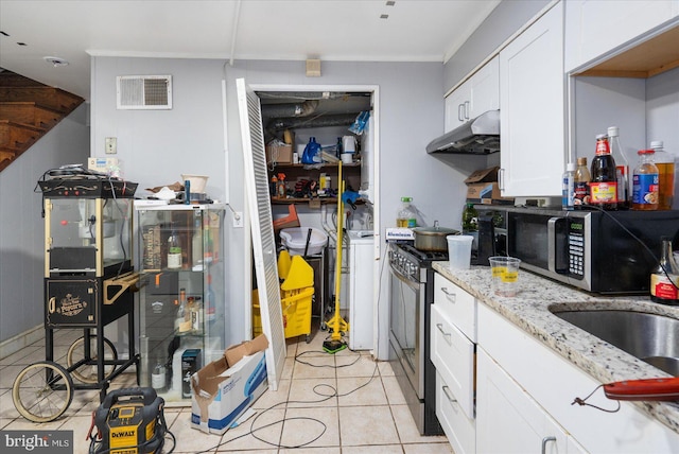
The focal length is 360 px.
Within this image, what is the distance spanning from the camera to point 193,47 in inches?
104

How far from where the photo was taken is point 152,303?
7.85 feet

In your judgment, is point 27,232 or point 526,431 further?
point 27,232

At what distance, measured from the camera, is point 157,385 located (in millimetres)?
2318

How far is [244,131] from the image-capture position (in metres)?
2.45

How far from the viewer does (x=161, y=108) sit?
2.75 metres

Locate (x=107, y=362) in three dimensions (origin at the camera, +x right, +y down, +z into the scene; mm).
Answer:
(-1506, 879, 2340)

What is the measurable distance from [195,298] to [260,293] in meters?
0.43

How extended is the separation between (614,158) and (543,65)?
1.66 feet

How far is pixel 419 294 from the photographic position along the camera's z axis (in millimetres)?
1939

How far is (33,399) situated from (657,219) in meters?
3.40

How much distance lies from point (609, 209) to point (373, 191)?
1.83 meters

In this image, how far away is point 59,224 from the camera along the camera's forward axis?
2156 mm

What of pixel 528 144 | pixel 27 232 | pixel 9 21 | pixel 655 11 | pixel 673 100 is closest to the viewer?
pixel 655 11

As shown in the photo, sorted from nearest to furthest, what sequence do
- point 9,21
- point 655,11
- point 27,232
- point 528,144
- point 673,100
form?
point 655,11 < point 673,100 < point 528,144 < point 9,21 < point 27,232

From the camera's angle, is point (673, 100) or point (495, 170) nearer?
point (673, 100)

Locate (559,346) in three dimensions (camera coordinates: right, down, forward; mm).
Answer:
(537, 291, 878)

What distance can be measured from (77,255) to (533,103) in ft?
8.55

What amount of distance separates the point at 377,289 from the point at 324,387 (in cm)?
85

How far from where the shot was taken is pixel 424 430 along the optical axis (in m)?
1.95

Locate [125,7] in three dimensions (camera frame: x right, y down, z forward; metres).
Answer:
(-1.26, -1.29, 2.12)

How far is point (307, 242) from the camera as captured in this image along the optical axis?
11.8 feet
